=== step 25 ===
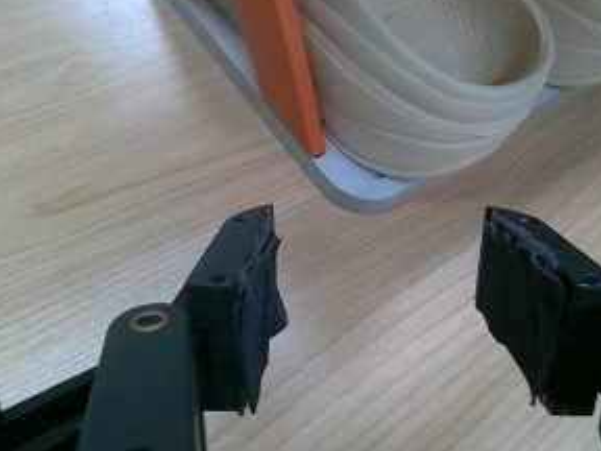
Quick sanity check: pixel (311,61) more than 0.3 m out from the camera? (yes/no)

no

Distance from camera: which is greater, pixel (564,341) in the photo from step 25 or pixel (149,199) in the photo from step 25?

Pixel (149,199) in the photo from step 25 is further away.

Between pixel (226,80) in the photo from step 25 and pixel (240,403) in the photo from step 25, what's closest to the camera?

Should be pixel (240,403) in the photo from step 25.

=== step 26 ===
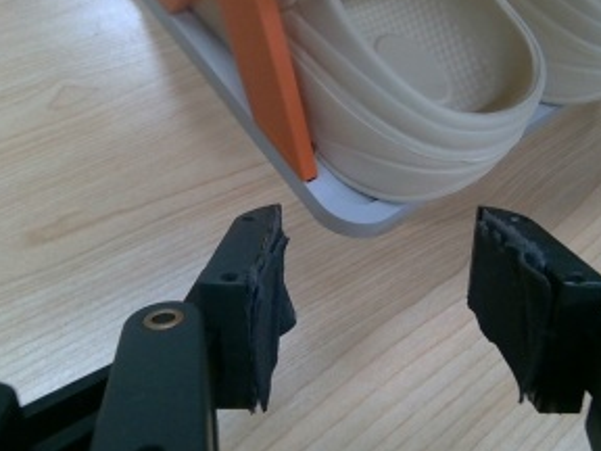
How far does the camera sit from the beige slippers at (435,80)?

The depth is 0.180 m.

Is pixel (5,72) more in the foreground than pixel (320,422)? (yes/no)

no

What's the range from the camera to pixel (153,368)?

The depth is 0.063 m.

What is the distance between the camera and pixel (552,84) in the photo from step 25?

Estimated at 0.223 m.

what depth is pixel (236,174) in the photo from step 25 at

About 0.192 m.

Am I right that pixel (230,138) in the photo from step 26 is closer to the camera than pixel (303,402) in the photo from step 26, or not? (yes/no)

no

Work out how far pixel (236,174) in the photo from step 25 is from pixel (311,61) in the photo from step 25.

I get 0.054 m.

